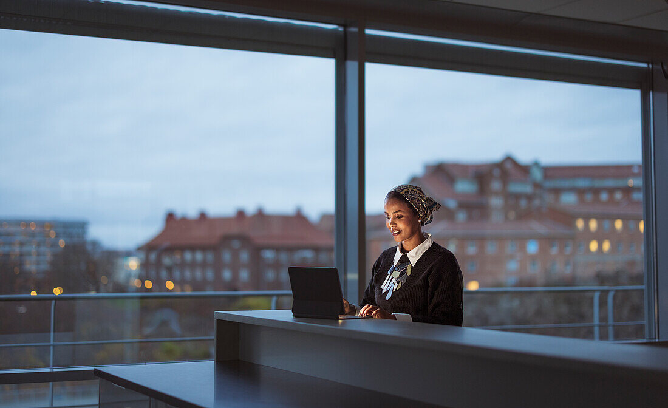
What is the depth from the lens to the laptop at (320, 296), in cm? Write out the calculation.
Edge pixels: (291, 293), (342, 293)
Real size across the line of sight: about 18.5 cm
Apparent size = 342 - 291 = 51 px
Focal length: about 660 px
Distance = focal length * real size / apparent size = 660 * 18.5 / 51 = 239.4 cm
